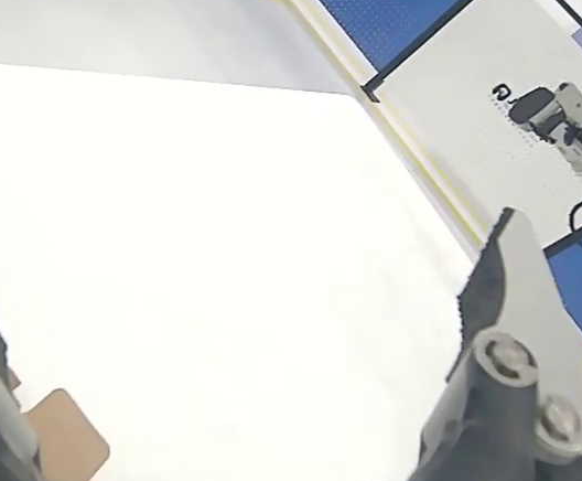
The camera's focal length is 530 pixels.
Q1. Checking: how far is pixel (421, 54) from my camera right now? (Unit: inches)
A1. Around 130.3 inches

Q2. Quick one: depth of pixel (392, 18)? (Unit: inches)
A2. Around 131.0 inches

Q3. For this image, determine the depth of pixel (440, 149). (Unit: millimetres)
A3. Around 3392 millimetres

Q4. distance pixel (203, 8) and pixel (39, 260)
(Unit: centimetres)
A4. Around 235.3 centimetres

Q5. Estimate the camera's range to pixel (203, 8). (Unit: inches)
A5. Around 92.9 inches

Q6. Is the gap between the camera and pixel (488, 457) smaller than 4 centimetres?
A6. No

